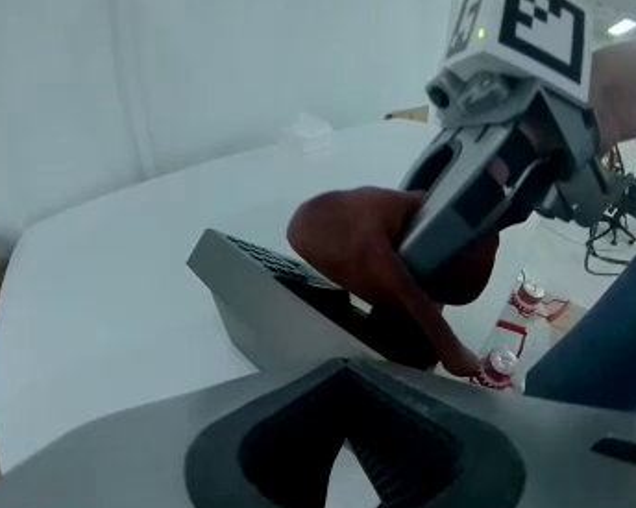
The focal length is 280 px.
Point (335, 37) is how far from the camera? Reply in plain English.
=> Point (335, 37) lies at roughly 713 mm from the camera.
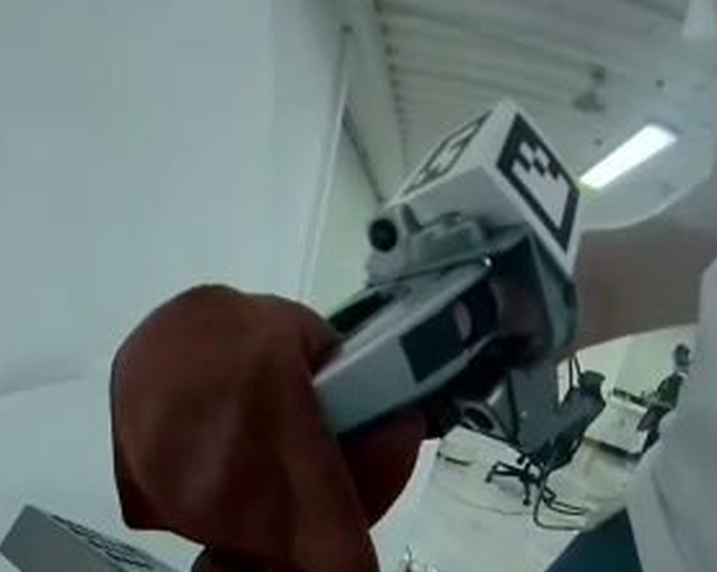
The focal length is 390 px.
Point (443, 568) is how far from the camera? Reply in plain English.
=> Point (443, 568) lies at roughly 1893 mm from the camera.
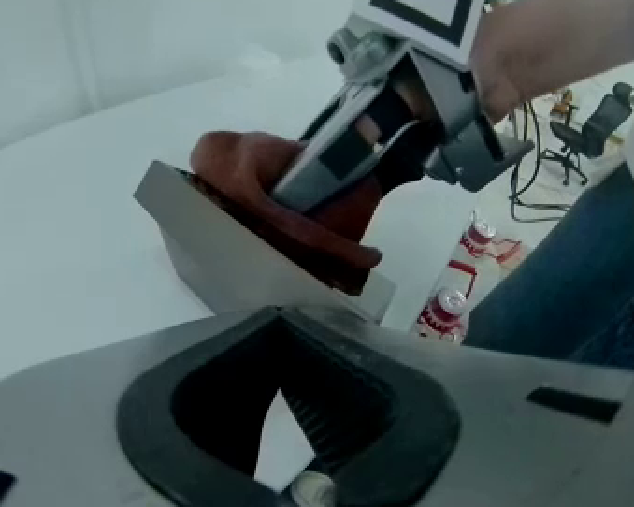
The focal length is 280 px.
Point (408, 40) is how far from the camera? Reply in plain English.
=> Point (408, 40) lies at roughly 111 mm from the camera.
